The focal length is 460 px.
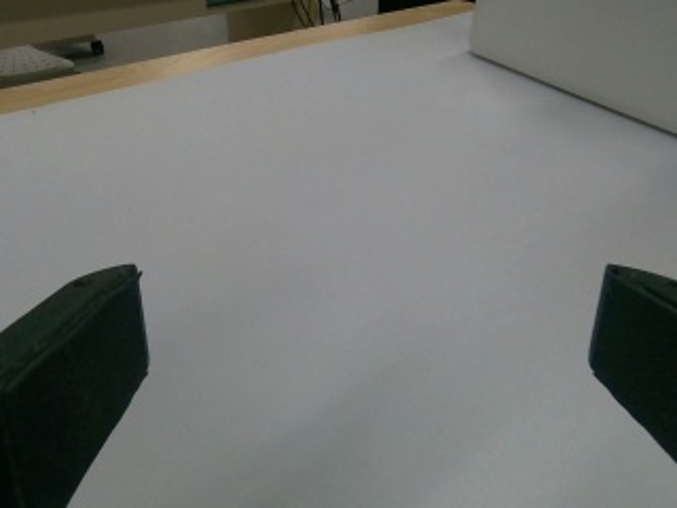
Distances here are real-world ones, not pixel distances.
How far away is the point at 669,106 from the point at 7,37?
1.443m

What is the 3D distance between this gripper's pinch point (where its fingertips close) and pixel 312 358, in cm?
8.3

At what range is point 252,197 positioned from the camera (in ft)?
0.864

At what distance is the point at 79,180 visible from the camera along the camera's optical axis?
0.263 metres

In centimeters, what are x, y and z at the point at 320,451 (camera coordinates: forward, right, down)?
(16.0, -0.6, 6.9)

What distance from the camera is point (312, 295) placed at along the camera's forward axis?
0.696 ft

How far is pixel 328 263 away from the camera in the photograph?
0.750ft

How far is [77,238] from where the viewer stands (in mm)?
229

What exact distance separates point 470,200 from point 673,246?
0.111 m

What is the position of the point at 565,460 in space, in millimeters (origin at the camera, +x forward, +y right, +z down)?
(165, 80, 73)

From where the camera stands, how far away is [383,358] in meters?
0.190

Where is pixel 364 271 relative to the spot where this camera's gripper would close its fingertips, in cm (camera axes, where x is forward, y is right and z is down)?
(11.3, 0.8, 0.1)

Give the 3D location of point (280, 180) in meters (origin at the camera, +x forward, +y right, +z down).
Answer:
(0.277, -0.035, -0.044)

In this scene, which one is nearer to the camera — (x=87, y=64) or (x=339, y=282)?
(x=339, y=282)

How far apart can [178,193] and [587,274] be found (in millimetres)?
224

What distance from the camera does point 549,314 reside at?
21.5cm

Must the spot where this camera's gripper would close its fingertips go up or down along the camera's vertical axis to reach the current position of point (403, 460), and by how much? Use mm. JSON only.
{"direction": "down", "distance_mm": 64}

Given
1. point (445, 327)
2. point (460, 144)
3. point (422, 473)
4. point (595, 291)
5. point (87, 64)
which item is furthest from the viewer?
point (87, 64)

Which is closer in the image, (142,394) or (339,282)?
(142,394)

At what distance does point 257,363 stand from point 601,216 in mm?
218

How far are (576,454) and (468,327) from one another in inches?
2.44

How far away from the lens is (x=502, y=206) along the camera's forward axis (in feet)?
0.899

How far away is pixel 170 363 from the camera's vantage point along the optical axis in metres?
0.181

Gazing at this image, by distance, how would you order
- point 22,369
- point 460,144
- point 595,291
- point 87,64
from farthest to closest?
point 87,64, point 460,144, point 595,291, point 22,369

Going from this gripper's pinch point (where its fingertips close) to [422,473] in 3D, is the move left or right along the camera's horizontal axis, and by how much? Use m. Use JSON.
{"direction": "right", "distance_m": 0.023}

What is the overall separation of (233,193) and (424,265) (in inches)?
4.56

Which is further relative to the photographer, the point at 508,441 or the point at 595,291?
the point at 595,291
